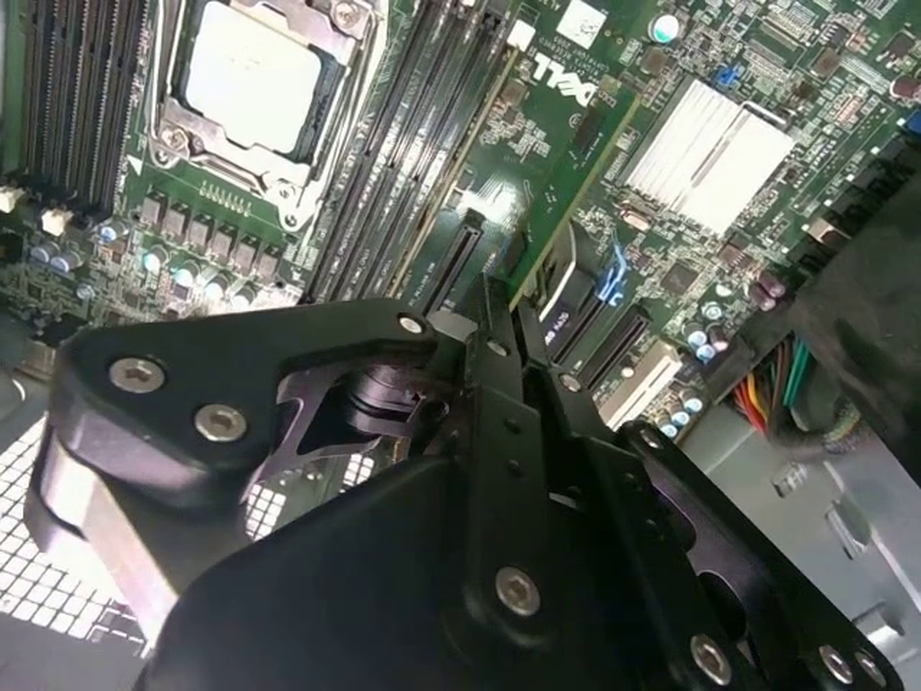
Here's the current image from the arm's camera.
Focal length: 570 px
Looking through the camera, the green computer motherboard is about 23 centimetres away.
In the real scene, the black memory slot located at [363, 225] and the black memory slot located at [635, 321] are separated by 12 centimetres, point to point.
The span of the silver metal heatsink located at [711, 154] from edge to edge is 4 centimetres.
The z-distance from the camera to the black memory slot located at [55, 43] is 21 centimetres.
